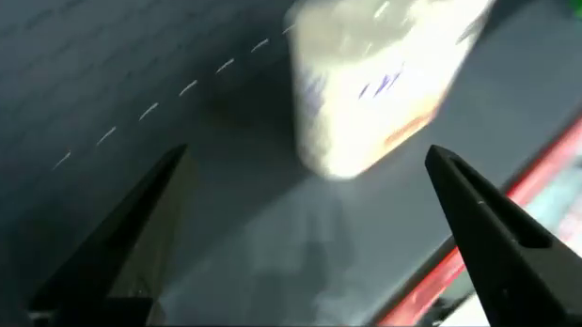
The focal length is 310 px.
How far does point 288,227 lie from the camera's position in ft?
0.977

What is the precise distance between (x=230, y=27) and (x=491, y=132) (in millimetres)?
300

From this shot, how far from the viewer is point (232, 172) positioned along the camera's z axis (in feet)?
1.101

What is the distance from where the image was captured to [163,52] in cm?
31.5

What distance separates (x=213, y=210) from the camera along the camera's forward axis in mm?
316

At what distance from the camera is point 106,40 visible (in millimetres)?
277

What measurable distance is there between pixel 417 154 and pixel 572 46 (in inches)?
9.55

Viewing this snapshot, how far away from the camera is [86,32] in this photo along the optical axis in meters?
0.263

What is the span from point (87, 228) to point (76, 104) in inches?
5.04

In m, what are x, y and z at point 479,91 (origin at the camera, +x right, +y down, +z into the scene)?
(0.213, -0.081, 0.352)

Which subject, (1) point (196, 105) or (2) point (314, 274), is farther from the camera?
(1) point (196, 105)

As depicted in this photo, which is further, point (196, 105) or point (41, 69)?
point (196, 105)

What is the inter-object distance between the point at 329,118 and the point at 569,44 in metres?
0.350

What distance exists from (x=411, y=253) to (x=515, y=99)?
217mm

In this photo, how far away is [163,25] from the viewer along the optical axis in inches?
11.83

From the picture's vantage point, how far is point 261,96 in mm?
379

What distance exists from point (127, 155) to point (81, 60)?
11.4cm

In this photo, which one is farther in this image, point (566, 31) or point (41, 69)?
point (566, 31)

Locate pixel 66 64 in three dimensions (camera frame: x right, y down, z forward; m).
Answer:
(-0.195, -0.086, 0.267)

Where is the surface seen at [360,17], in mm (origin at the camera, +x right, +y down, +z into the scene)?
(41, -86, 184)

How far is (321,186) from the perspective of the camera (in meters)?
0.315
